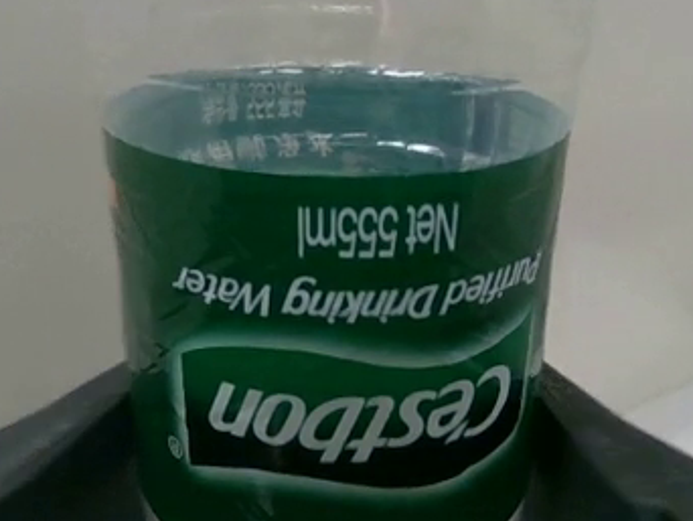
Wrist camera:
Prompt: Tell me the depth offset from the point at 306,217 to the point at 667,47.
Response: 34.9 centimeters.

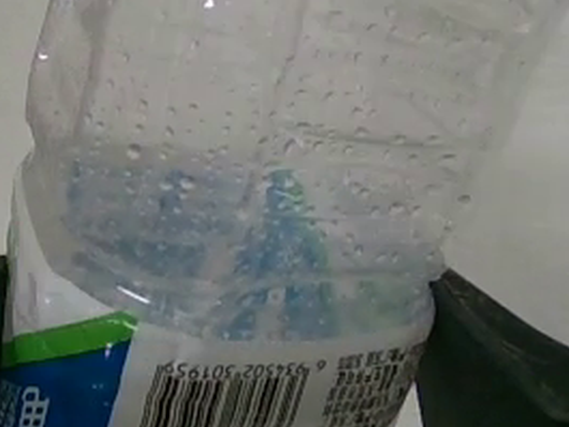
Prompt: Tell me the depth offset from the point at 434,374 to the point at 567,41.
Response: 12.5 centimeters.

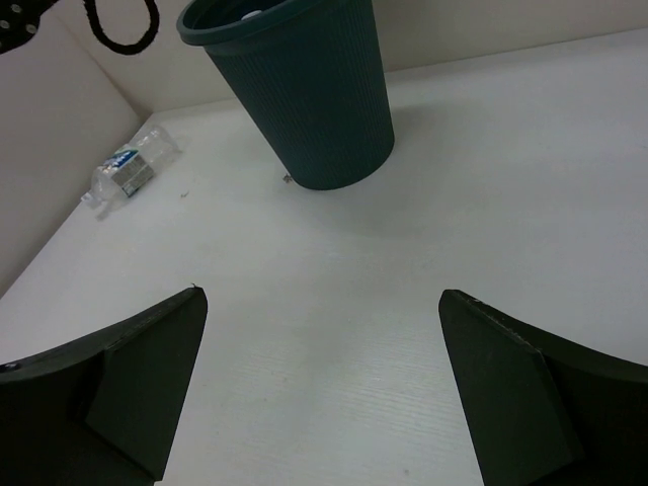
Prompt: Tell me the depth offset from the point at 418,347 to the point at 37,323.
Response: 22.9 centimeters.

